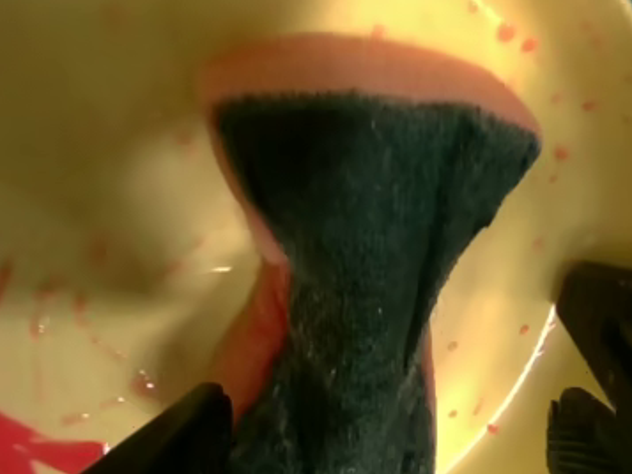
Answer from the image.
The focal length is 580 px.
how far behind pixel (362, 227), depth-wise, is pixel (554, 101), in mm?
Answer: Around 29 millimetres
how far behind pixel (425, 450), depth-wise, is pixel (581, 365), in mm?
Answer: Around 31 millimetres
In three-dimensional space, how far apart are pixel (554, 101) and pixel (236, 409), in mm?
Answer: Around 83 millimetres
